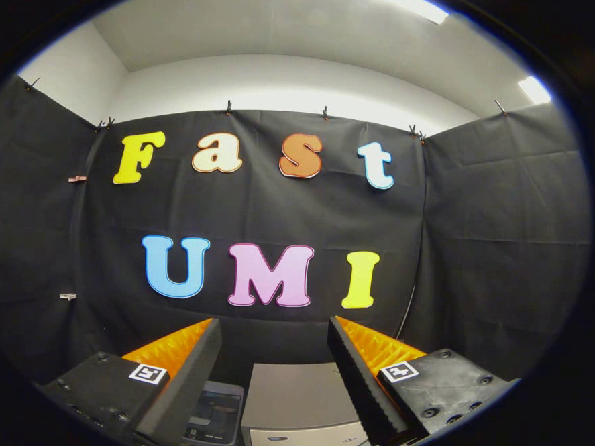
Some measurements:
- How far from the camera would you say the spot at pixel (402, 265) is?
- ~35.4 centimeters
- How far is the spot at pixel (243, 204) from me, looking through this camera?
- ~35.5 centimeters
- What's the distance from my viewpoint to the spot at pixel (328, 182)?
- ~36.8 centimeters
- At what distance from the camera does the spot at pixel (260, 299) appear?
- ~33.1 centimeters
